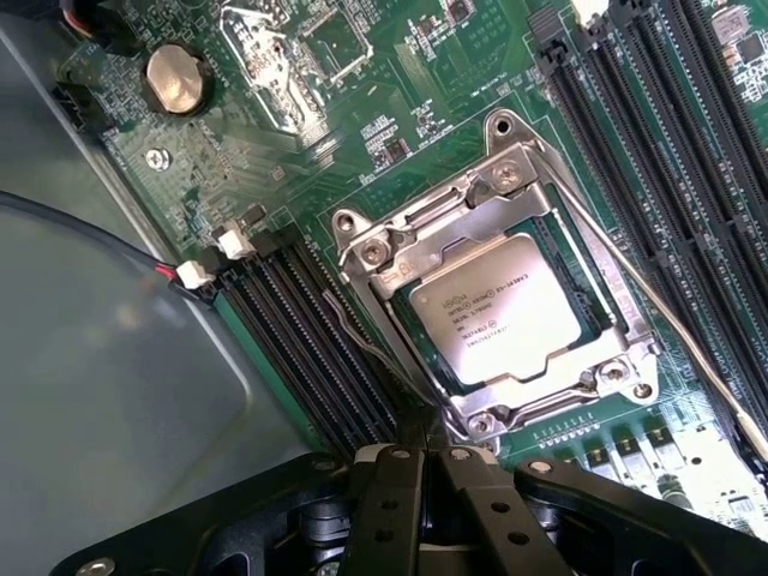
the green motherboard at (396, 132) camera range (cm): 14.4
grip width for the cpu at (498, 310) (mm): 43
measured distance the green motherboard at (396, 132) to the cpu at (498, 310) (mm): 63
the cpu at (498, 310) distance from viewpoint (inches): 5.8
